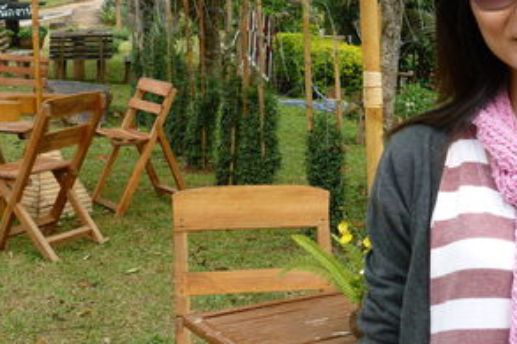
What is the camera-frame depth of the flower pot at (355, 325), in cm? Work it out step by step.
Edges: (355, 309), (357, 339)
True span across the line of sight ≈ 8.6 cm
Apparent span = √((357 − 355)² + (339 − 309)²) = 30 px
Focal length ≈ 980 px
Depth = focal length × true span / apparent span = 980 × 8.6 / 30 = 280.9 cm
